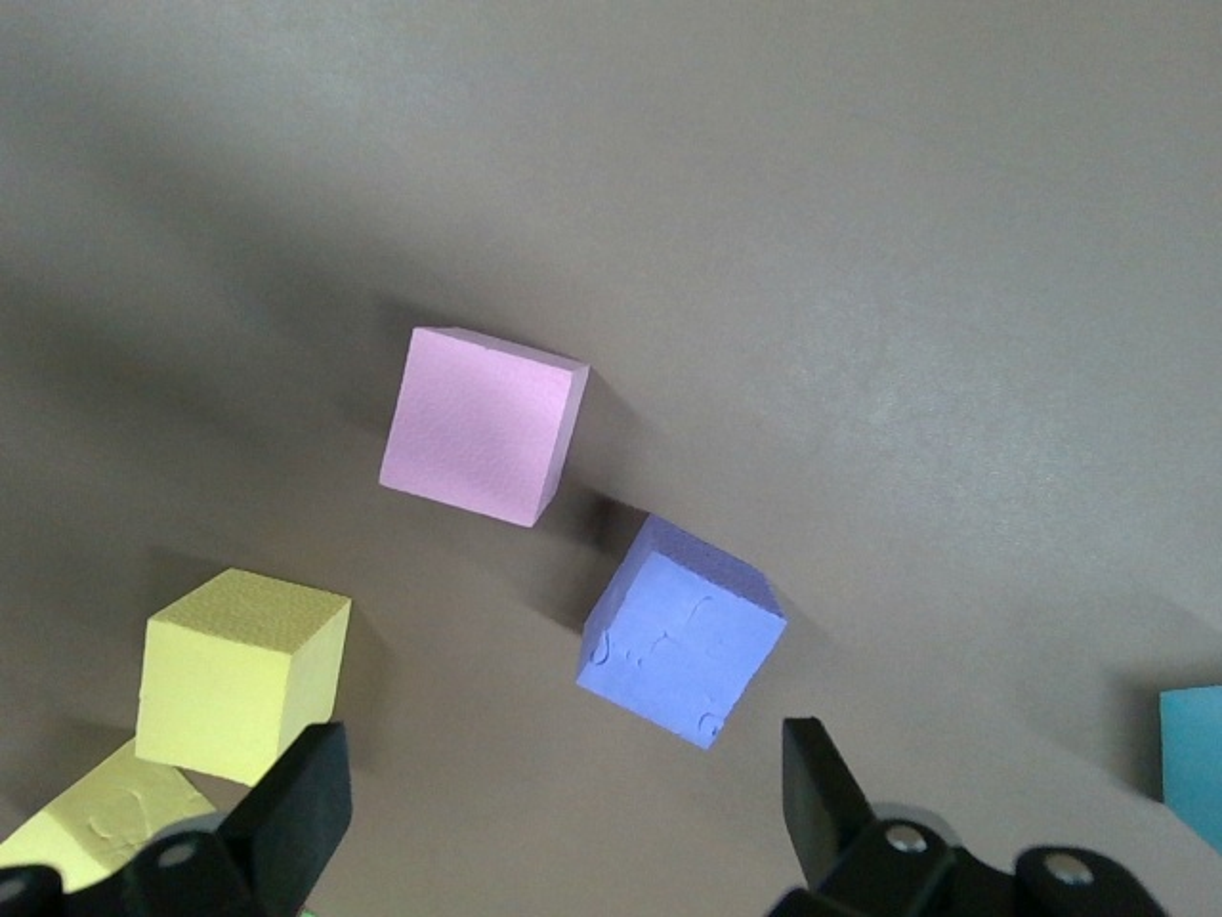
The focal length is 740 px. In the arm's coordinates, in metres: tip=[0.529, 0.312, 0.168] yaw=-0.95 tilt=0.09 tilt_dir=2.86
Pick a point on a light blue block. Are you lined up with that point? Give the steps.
Light blue block: pixel (1190, 711)
Going straight down, the gripper lands at: (614, 527)
Offset right in the picture ≈ 0.254 m
Offset up in the picture ≈ -0.078 m
Picture right, in the arm's axes = (cos(yaw), sin(yaw)) = (cos(-0.95), sin(-0.95)) = (0.582, -0.813)
Picture up, in the arm's axes = (-sin(yaw), cos(yaw)) = (0.813, 0.582)
Move = offset right * picture right + offset up * picture up = 0.254 * (0.582, -0.813) + (-0.078) * (0.813, 0.582) = (0.084, -0.252) m
Target = tip + move = (0.529, 0.312) + (0.084, -0.252) = (0.613, 0.060) m
Length of the move = sqrt(0.084^2 + (-0.252)^2) = 0.266 m
Lined up (within 0.02 m)? 0.266 >= 0.02, so no
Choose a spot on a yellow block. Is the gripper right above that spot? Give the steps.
Yellow block: pixel (243, 654)
Going straight down, the gripper lands at: (614, 527)
Offset right in the picture ≈ -0.143 m
Offset up in the picture ≈ -0.037 m
Picture right, in the arm's axes = (cos(yaw), sin(yaw)) = (cos(-0.95), sin(-0.95)) = (0.582, -0.813)
Picture up, in the arm's axes = (-sin(yaw), cos(yaw)) = (0.813, 0.582)
Move = offset right * picture right + offset up * picture up = -0.143 * (0.582, -0.813) + (-0.037) * (0.813, 0.582) = (-0.113, 0.095) m
Target = tip + move = (0.529, 0.312) + (-0.113, 0.095) = (0.416, 0.407) m
Length of the move = sqrt((-0.113)^2 + 0.095^2) = 0.148 m
Lined up (within 0.02 m)? 0.148 >= 0.02, so no
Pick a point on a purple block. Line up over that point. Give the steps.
Purple block: pixel (485, 415)
Going straight down, the gripper lands at: (614, 527)
Offset right in the picture ≈ -0.041 m
Offset up in the picture ≈ 0.058 m
Picture right, in the arm's axes = (cos(yaw), sin(yaw)) = (cos(-0.95), sin(-0.95)) = (0.582, -0.813)
Picture up, in the arm's axes = (-sin(yaw), cos(yaw)) = (0.813, 0.582)
Move = offset right * picture right + offset up * picture up = -0.041 * (0.582, -0.813) + 0.058 * (0.813, 0.582) = (0.023, 0.067) m
Target = tip + move = (0.529, 0.312) + (0.023, 0.067) = (0.552, 0.379) m
Length of the move = sqrt(0.023^2 + 0.067^2) = 0.071 m
Lined up already (within 0.02 m)? 0.071 >= 0.02, so no
